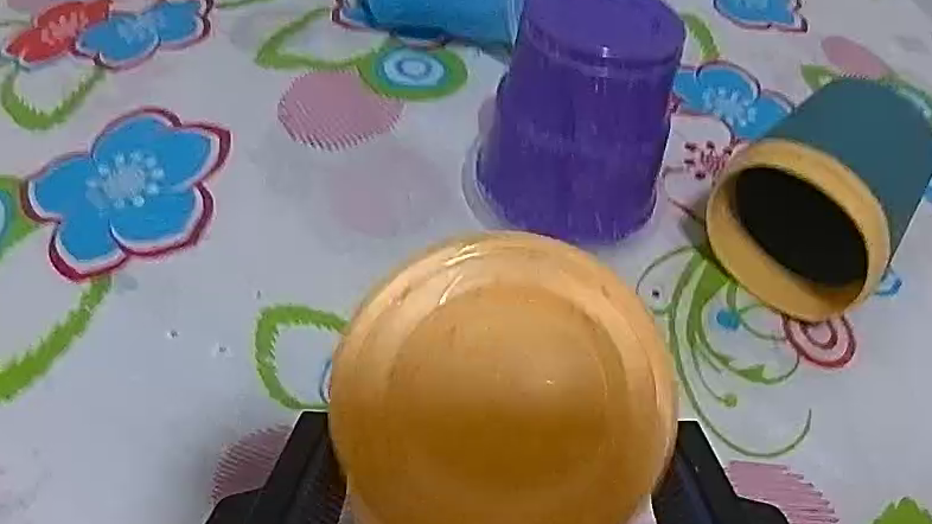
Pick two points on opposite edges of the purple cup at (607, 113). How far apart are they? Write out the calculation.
Physical size ≈ 5.8 cm
Edges: (497, 91), (668, 126)
Apparent size = √((668 - 497)² + (126 - 91)²) = 175 px
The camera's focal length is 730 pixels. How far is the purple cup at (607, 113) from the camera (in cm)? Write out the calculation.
Distance = focal length × physical size / apparent size = 730 × 5.8 / 175 = 24.2 cm
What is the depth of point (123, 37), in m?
0.33
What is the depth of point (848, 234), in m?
0.27
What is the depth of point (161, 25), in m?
0.34
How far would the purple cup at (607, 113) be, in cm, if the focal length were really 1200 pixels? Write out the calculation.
Distance = focal length × physical size / apparent size = 1200 × 5.8 / 175 = 39.8 cm
